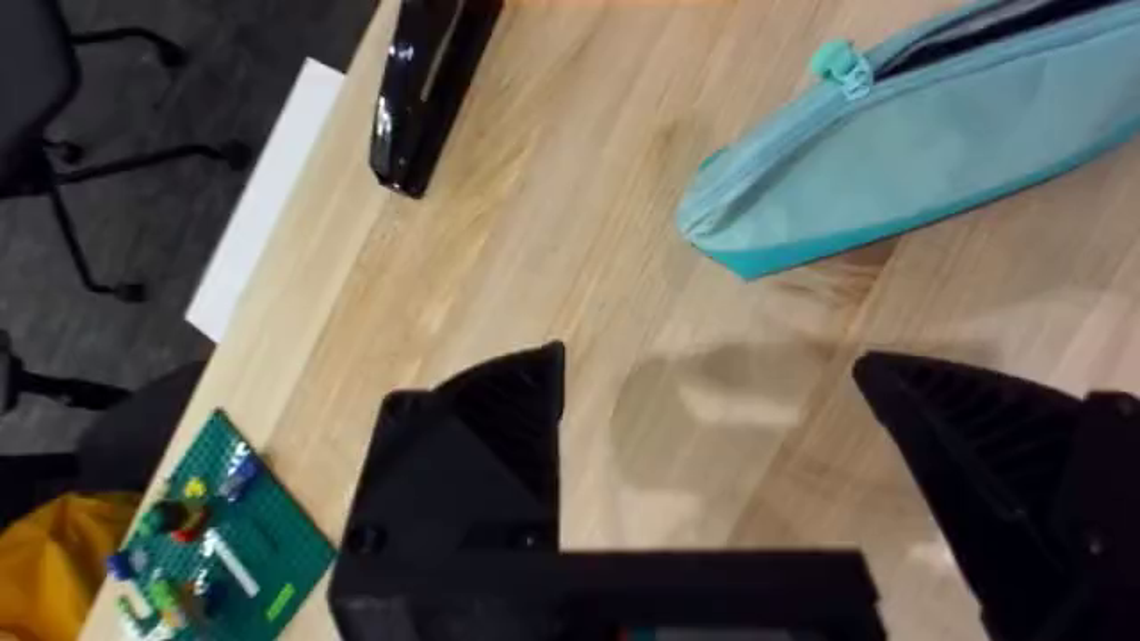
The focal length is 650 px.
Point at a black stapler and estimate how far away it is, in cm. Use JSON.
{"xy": [446, 27], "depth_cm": 43.3}
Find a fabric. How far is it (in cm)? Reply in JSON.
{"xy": [57, 543], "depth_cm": 86.5}
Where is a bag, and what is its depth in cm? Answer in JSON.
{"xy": [987, 100], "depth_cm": 27.6}
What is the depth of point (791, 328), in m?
0.366
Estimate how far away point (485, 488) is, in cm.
12.2
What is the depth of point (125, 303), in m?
1.843
